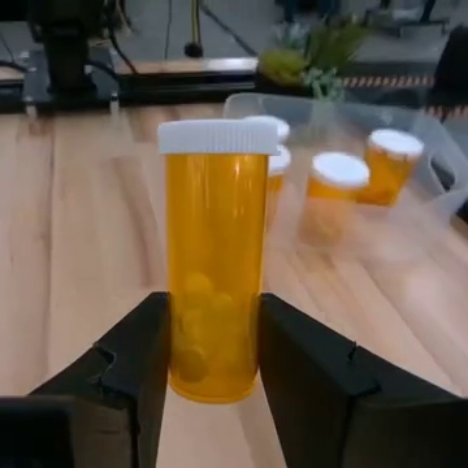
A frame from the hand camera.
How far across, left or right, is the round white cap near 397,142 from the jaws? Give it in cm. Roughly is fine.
19 to the right
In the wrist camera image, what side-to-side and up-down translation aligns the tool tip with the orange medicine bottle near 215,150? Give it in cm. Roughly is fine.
0 to the left / 4 up
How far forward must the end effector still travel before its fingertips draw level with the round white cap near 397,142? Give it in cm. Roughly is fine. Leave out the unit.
29
